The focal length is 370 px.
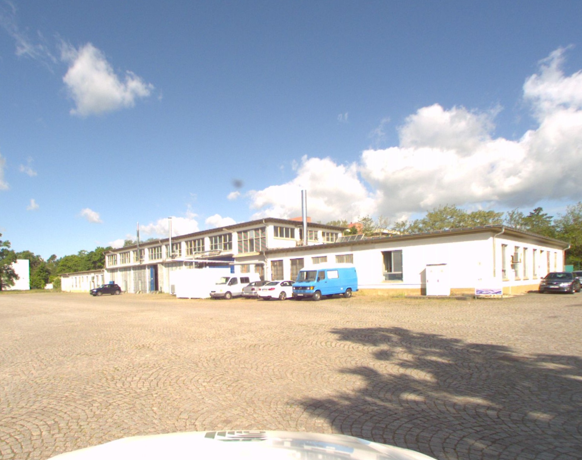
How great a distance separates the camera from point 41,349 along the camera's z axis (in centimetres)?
745

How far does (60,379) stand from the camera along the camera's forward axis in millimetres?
5146

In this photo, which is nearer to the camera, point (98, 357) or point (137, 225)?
point (98, 357)

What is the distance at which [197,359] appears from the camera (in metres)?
7.07

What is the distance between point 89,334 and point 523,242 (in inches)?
1165

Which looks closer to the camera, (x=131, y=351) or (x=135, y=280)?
(x=131, y=351)

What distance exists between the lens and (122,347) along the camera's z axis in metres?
8.03

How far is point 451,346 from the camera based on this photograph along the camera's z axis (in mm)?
9222

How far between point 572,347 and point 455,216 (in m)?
75.5

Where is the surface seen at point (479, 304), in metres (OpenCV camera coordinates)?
(9.16, 3.73, 20.05)

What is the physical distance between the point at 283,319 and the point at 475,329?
19.6 ft

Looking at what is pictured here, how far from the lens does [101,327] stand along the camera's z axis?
37.4ft

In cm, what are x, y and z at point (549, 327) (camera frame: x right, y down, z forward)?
(743, 289, 1206)

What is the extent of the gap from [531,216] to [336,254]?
52.9 metres

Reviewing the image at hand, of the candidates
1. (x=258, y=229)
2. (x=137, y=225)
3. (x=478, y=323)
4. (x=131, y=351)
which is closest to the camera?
(x=131, y=351)

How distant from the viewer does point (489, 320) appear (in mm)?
13956

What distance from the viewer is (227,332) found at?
10490 mm

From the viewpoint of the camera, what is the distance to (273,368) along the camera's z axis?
21.6ft

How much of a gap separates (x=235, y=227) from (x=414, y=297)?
68.4 feet

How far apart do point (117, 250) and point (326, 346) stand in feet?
193

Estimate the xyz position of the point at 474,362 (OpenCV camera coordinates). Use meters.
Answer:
(3.41, 2.50, 7.45)

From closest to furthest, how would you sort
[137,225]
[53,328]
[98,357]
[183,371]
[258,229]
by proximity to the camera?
[183,371], [98,357], [53,328], [258,229], [137,225]

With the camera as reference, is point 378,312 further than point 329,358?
Yes
